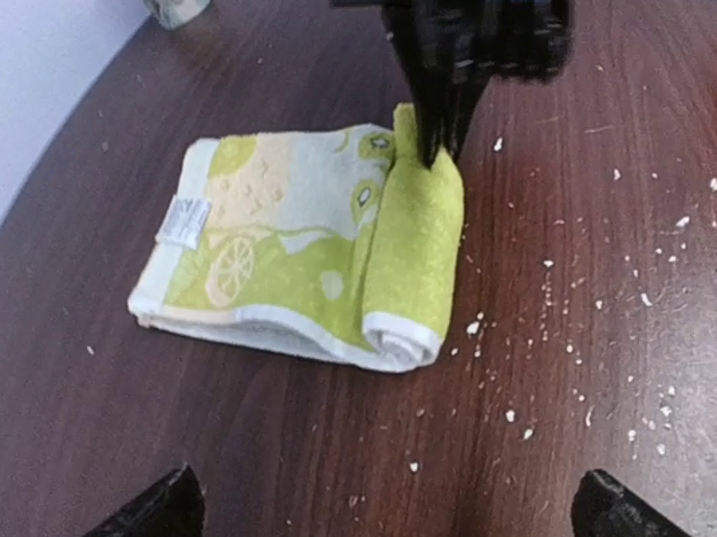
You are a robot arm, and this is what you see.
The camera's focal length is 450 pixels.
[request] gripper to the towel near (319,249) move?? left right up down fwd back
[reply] Shift 3.1 cm left, 1.0 cm up and 12.7 cm forward.
